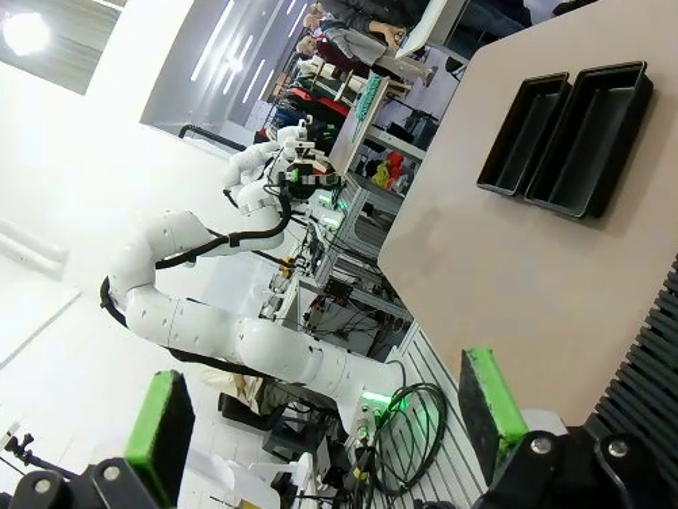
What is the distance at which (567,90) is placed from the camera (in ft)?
1.897

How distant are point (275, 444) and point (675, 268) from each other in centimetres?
325.1

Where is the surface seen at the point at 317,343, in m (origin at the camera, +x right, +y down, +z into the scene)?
(-0.047, 0.190, 1.041)

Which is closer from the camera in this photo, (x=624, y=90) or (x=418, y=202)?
(x=624, y=90)

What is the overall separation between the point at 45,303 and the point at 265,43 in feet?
14.862

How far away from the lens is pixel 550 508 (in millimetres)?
91

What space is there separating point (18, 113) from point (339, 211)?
3127mm

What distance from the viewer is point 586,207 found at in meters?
0.448

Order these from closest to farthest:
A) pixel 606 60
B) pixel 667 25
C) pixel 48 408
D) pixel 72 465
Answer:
1. pixel 667 25
2. pixel 606 60
3. pixel 72 465
4. pixel 48 408

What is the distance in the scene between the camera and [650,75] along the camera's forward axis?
0.442m

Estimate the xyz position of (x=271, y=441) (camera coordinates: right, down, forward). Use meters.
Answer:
(-0.471, 1.300, 3.216)

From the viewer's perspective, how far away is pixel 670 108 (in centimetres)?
39.9

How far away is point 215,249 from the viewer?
1077mm

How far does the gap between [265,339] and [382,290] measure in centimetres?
206.9

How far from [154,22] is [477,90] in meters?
3.696

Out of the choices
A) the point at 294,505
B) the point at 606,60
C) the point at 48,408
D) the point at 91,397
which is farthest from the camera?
the point at 91,397

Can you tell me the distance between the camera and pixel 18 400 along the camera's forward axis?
244.9 centimetres

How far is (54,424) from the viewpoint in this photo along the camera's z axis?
8.046 ft

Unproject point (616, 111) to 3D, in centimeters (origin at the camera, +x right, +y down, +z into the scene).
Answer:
(32.1, -16.4, 48.9)

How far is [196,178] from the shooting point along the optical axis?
157.50 inches

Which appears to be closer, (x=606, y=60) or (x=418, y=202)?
(x=606, y=60)

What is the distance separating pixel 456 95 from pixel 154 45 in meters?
3.525

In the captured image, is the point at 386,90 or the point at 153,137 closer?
the point at 386,90
